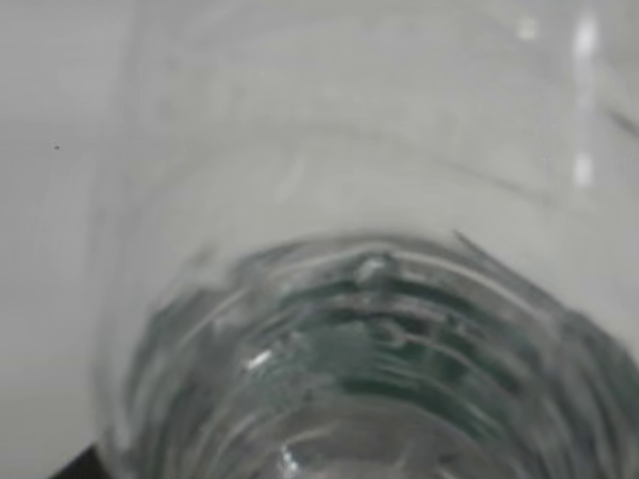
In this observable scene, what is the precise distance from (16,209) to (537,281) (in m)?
0.19

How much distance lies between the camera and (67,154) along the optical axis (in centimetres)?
29.9

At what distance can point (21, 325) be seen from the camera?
0.22 metres

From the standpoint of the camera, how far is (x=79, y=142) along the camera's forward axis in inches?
12.07

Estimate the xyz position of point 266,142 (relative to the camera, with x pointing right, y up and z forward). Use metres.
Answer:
(-0.022, 0.041, 0.291)

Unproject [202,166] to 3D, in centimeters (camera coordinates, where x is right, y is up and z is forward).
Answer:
(-4.7, 2.9, 27.9)

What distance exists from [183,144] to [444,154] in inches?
4.30

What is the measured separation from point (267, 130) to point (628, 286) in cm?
15.7

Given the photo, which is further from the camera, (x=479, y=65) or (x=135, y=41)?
(x=135, y=41)

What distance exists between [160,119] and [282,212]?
0.09 m

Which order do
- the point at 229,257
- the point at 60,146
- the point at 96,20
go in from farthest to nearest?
the point at 96,20 → the point at 60,146 → the point at 229,257

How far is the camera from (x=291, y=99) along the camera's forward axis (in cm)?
31.9

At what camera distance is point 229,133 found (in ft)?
0.98

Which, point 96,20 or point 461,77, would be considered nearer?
point 461,77

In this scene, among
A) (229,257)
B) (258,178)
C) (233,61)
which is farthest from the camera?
(233,61)

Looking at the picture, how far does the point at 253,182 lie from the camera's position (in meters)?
0.27

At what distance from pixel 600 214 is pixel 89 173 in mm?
200

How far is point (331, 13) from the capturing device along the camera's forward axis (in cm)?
39.4

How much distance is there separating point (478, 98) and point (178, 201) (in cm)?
14.7

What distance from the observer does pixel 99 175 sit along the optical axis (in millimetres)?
286

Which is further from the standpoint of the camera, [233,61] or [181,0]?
[181,0]

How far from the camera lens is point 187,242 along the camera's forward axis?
0.24 meters

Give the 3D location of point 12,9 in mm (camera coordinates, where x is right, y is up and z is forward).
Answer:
(-188, 142, 433)
